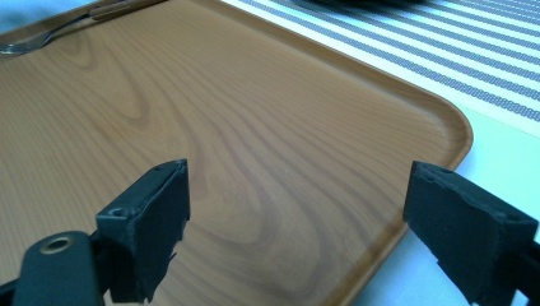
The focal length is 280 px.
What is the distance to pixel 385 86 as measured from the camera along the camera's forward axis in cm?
19.3

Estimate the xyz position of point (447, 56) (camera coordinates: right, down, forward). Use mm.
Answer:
(147, -80, 225)

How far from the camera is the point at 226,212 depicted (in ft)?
0.472

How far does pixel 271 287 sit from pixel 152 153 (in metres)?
0.109

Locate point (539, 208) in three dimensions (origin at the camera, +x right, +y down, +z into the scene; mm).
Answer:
(137, 28, 139)

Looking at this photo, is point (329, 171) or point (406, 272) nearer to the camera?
point (406, 272)

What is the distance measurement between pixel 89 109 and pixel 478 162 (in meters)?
0.262

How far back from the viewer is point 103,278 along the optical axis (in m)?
0.061

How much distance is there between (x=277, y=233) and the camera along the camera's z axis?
0.442 ft

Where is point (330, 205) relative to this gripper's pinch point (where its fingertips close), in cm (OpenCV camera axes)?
(2.3, 1.9, 3.0)

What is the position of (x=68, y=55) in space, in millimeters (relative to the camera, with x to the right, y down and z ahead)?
(-189, -92, 258)

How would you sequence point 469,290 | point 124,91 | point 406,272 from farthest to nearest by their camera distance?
point 124,91 > point 406,272 > point 469,290

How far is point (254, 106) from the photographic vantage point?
0.637 feet

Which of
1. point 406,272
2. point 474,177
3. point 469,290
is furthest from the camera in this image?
point 474,177

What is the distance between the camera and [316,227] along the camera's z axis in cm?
13.5

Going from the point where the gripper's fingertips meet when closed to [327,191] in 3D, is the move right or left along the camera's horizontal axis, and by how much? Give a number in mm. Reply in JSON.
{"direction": "right", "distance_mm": 22}

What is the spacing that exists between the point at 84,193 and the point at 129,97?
3.31 inches

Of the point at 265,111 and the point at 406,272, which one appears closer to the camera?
the point at 406,272

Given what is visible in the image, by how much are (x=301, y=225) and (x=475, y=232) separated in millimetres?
79

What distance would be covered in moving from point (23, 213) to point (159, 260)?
0.134 metres

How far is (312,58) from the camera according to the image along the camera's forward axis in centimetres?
22.5

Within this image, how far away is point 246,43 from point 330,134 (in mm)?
129

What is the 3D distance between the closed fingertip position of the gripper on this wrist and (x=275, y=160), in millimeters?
51

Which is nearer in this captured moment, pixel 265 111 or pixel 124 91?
pixel 265 111

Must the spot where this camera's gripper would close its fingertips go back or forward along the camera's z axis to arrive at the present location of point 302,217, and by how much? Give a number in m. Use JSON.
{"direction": "forward", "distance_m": 0.027}

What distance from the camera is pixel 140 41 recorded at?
265mm

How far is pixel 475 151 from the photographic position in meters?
0.164
